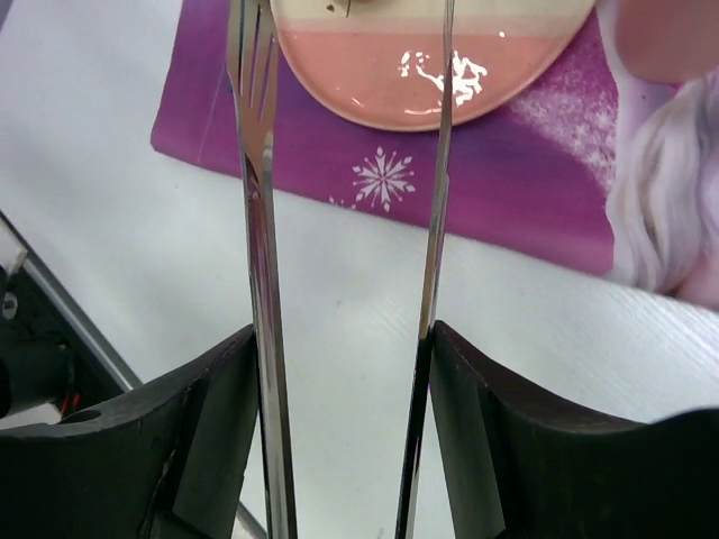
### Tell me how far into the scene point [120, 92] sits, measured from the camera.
About 37 cm.

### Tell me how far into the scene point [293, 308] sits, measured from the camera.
About 33 cm.

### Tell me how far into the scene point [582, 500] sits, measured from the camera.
About 5 cm.

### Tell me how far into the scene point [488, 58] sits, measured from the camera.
About 25 cm.

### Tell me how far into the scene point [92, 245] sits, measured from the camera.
About 40 cm.

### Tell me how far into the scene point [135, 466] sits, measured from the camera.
About 6 cm.

